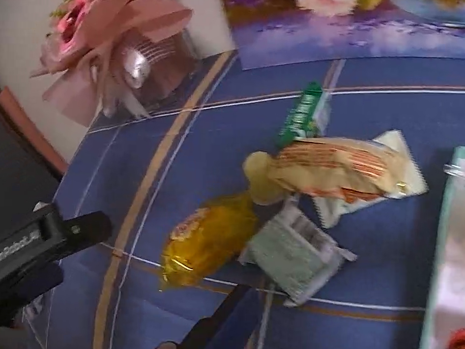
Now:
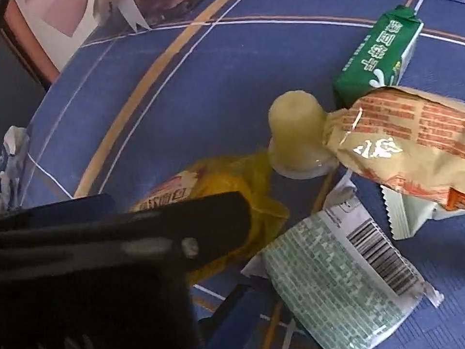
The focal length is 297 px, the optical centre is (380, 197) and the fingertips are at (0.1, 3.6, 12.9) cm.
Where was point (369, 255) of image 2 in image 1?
[302, 233]
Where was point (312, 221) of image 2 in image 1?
[271, 221]
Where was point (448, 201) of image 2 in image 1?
[345, 196]
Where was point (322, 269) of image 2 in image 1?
[278, 244]
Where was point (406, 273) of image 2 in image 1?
[322, 239]
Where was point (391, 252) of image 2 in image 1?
[314, 229]
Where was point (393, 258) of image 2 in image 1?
[315, 232]
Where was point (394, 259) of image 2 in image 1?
[316, 232]
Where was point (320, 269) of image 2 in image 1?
[277, 244]
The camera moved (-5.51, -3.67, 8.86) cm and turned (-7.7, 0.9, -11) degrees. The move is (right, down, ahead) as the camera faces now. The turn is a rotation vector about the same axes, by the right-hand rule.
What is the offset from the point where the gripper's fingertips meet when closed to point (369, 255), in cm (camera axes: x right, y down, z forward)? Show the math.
In image 1: (302, 233)
Lens distortion: small
Corrected for the turn = (302, 233) rotated by (7.7, -0.9, 11) degrees = (296, 177)
Shift in y = 177 − 255 = -78 px
Pixels from centre = 177 − 197 = -20 px
Depth = (focal length × move down − pixels from centre × move ahead) ÷ shift = (297 × (-3.67) − (-20) × 8.86) ÷ (-78) = (-1089.99 − (-177.2)) ÷ (-78) = -912.79 ÷ (-78) = 11.7 cm
Right of the camera = (x − centre x) × depth ÷ focal length = (369 − 380) × 11.7 ÷ 297 = -0.4 cm
Down from the camera = (y − centre y) × depth ÷ focal length = (255 − 197) × 11.7 ÷ 297 = 2.3 cm
Offset = (right, down, depth) − fingertips = (-0.4, 2.3, 11.7) − (0.1, 3.6, 12.9) = (-0.5, -1.3, -1.2) cm
Between the fingers? maybe
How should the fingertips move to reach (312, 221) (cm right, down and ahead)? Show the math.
In image 1: (271, 221)
Lens distortion: small
Corrected for the turn = (271, 221) rotated by (7.7, -0.9, 11) degrees = (267, 159)
Shift in y = 159 − 221 = -62 px
Pixels from centre = 159 − 197 = -38 px
Depth = (focal length × move down − pixels from centre × move ahead) ÷ shift = (297 × (-3.67) − (-38) × 8.86) ÷ (-62) = (-1089.99 − (-336.68)) ÷ (-62) = -753.31 ÷ (-62) = 12.2 cm
Right of the camera = (x − centre x) × depth ÷ focal length = (312 − 380) × 12.2 ÷ 297 = -2.8 cm
Down from the camera = (y − centre y) × depth ÷ focal length = (221 − 197) × 12.2 ÷ 297 = 1.0 cm
Offset = (right, down, depth) − fingertips = (-2.8, 1.0, 12.2) − (0.1, 3.6, 12.9) = (-2.9, -2.6, -0.7) cm
Between the fingers? no
